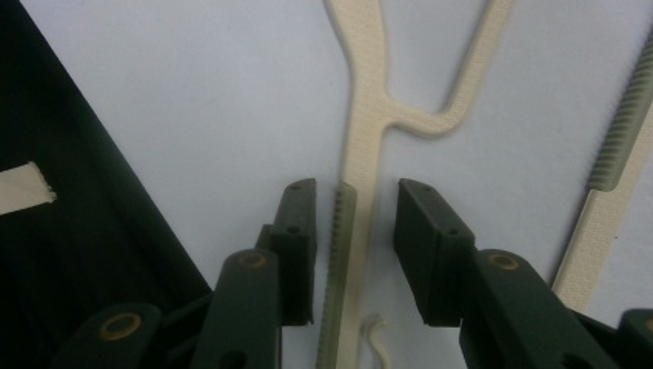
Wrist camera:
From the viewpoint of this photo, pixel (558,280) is 9.1 cm away.
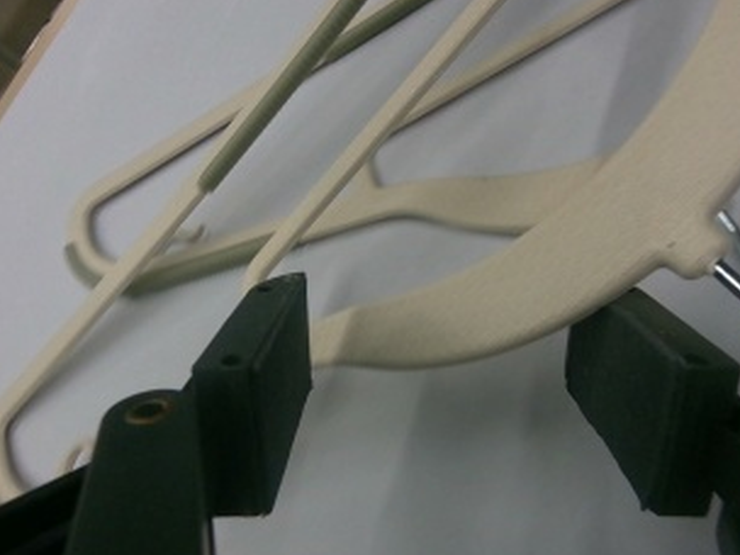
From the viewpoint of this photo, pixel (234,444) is 7.3 cm away.
